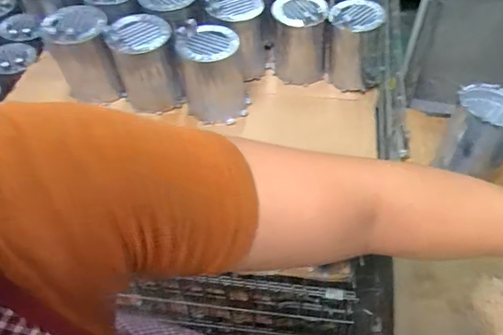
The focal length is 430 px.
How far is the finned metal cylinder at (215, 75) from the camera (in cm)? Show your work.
Edge pixels: (204, 24), (218, 125)
Actual size: about 15.7 cm
Apparent size = sqrt((218 - 204)^2 + (125 - 24)^2) = 102 px
Distance = focal length * actual size / apparent size = 430 * 15.7 / 102 = 66.2 cm
